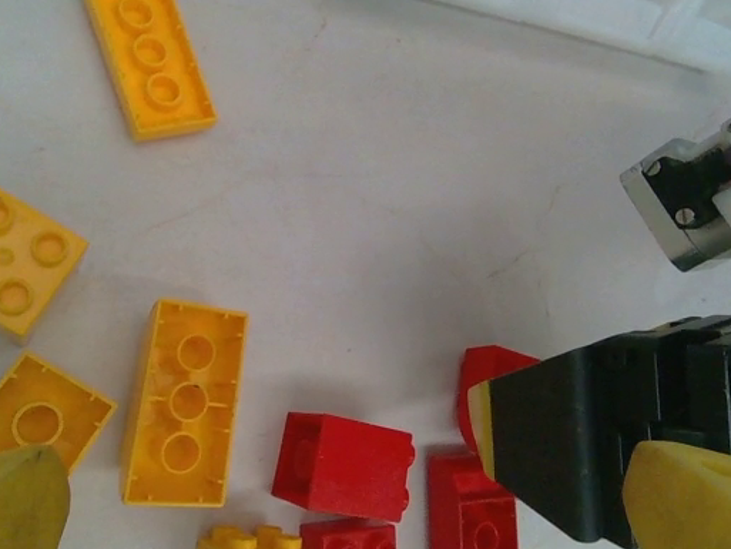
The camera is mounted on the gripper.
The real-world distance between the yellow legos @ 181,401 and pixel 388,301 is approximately 11 centimeters.
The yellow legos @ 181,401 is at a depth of 18 centimeters.
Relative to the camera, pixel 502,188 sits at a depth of 31 centimeters.
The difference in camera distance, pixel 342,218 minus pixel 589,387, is 8 centimeters.
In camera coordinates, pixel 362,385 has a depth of 24 centimeters.
